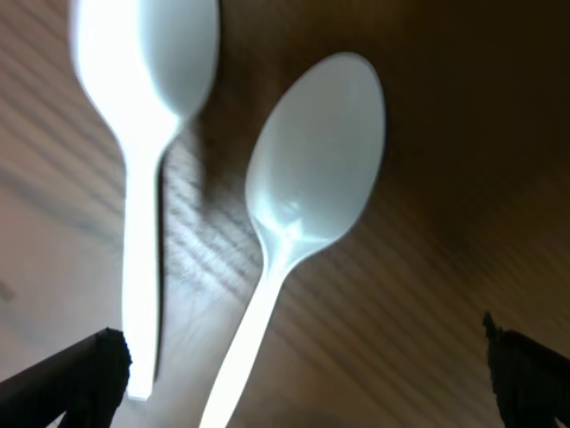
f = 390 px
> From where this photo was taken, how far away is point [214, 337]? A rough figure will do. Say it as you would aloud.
Six inches.
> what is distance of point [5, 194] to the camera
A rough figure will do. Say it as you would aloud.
Five inches.
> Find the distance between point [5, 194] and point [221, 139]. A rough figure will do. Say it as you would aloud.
Three inches.
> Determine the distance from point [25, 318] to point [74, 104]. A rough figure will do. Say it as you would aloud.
Three inches.
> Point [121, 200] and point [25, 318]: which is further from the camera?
Point [25, 318].
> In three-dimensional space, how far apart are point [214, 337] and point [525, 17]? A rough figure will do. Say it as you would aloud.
Six inches.
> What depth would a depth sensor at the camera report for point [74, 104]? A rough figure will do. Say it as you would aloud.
Five inches.
